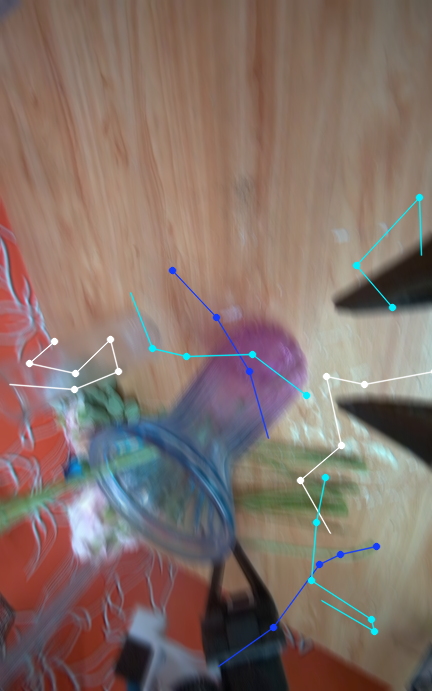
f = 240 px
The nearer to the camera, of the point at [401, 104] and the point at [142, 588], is the point at [401, 104].
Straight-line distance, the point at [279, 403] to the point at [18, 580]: 77 cm.
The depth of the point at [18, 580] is 57 cm.
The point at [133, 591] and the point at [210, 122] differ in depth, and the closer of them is the point at [210, 122].
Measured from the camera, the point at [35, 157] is 37 cm away.
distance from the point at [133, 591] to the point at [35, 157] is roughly 102 cm
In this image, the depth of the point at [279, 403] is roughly 23 cm.
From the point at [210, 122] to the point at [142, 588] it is 102 cm.
